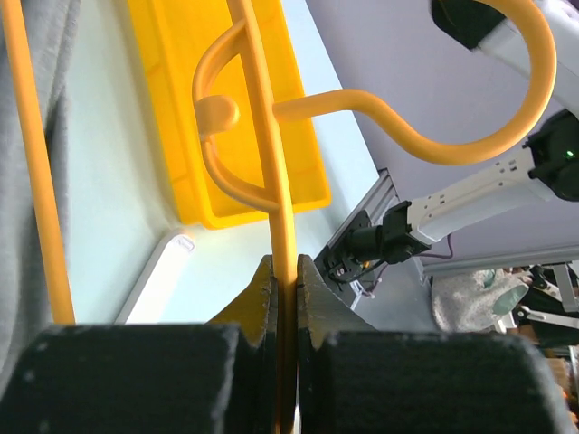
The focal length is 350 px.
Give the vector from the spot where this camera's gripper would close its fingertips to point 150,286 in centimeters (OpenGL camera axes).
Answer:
(-13.3, -4.5, -18.5)

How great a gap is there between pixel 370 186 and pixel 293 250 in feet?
2.37

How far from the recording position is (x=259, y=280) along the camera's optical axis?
0.11 meters

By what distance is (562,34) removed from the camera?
0.29m

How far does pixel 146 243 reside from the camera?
0.36 m

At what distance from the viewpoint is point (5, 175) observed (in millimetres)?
266

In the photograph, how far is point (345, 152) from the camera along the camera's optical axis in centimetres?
74.9

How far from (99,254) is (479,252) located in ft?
2.77

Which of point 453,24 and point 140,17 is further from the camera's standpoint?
point 140,17

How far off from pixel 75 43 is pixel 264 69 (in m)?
0.34

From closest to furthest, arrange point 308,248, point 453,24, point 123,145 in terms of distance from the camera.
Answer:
point 453,24 → point 123,145 → point 308,248

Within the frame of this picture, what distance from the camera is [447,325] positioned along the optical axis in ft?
3.02

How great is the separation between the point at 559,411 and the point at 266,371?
0.03 metres

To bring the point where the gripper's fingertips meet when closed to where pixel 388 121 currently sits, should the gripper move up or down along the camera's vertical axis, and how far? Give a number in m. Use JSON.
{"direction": "up", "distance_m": 0.049}

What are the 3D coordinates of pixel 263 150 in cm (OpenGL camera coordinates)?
(-0.9, 2.2, -11.4)

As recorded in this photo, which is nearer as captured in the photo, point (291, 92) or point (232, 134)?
point (232, 134)

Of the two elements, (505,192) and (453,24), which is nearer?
(453,24)

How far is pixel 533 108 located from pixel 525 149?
385 millimetres

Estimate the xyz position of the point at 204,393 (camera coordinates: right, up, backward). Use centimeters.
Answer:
(-0.8, -1.5, -3.1)

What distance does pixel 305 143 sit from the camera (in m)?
0.54

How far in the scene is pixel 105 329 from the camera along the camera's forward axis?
35 mm

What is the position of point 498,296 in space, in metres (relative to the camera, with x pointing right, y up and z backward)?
(0.503, -0.187, -0.858)

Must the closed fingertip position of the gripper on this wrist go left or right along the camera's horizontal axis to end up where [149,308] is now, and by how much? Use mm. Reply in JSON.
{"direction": "left", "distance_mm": 132}

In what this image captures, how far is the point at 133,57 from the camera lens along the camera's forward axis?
0.40 m

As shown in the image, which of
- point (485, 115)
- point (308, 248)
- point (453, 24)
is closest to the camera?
point (453, 24)

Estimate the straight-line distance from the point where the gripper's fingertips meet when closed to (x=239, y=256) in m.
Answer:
0.31

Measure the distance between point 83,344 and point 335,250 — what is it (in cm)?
58.8
